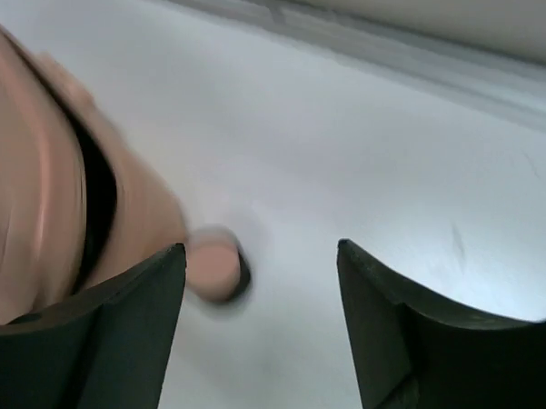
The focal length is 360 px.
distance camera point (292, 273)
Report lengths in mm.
About 312 millimeters
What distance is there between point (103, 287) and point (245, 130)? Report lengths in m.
About 0.288 meters
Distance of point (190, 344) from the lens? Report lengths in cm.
About 32.2 centimeters
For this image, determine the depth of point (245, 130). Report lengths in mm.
About 366 millimeters
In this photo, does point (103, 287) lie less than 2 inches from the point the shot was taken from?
No
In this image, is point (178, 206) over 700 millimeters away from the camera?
No
